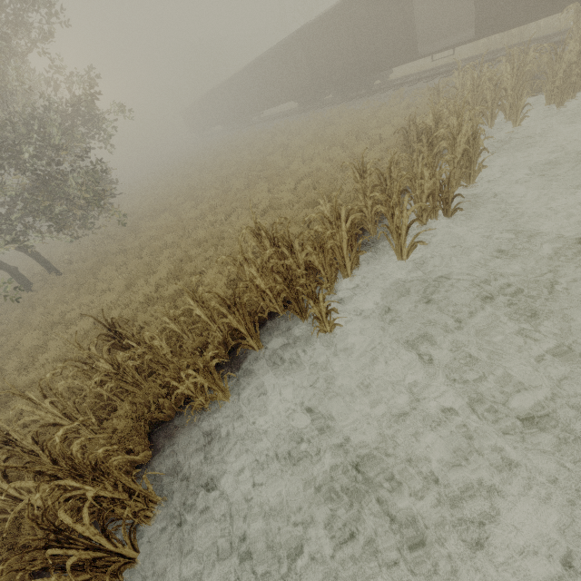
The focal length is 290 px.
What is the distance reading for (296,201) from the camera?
33.3 ft

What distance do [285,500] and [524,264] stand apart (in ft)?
18.1

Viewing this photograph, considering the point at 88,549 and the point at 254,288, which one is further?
the point at 254,288

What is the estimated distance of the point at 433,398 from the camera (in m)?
4.08

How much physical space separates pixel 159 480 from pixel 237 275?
4.68m

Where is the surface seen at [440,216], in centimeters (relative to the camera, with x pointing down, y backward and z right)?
(-179, -703, 364)

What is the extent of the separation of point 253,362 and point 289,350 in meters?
0.73

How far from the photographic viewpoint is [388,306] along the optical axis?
5.57 m

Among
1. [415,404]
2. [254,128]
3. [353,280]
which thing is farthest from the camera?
[254,128]

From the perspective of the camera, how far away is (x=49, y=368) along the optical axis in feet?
23.6

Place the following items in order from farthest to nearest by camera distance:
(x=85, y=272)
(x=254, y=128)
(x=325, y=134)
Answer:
(x=254, y=128) > (x=325, y=134) > (x=85, y=272)

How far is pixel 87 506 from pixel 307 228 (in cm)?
713

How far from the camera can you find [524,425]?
11.6ft

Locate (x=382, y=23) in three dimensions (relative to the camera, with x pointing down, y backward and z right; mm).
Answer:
(-13474, -14641, 4644)

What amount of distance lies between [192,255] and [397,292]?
22.9ft

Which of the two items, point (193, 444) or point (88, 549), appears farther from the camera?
point (193, 444)

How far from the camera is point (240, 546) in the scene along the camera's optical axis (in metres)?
3.57

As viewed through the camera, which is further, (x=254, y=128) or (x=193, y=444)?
(x=254, y=128)

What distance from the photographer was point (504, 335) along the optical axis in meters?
4.39

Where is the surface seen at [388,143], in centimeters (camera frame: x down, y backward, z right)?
(-531, -1052, 357)

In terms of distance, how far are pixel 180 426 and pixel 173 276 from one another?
5.14 meters
